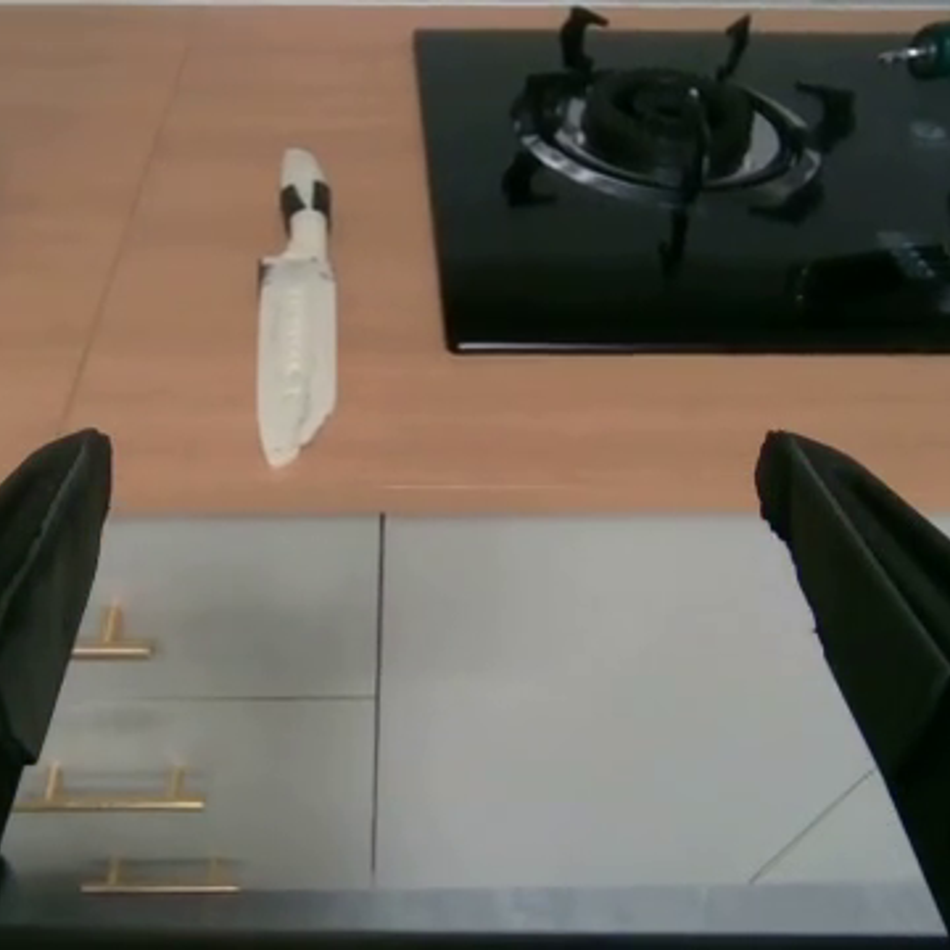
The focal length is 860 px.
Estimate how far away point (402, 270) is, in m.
0.53
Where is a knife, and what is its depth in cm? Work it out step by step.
Location: (296, 336)
Edge pixels: (259, 308), (336, 308)
Size in the image = 336 − 259 = 77 px
Actual size ≈ 4.3 cm
Depth = focal length × actual size ÷ size in the image = 860 × 4.3 ÷ 77 = 48.0 cm
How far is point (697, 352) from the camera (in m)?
0.49
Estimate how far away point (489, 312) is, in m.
0.51
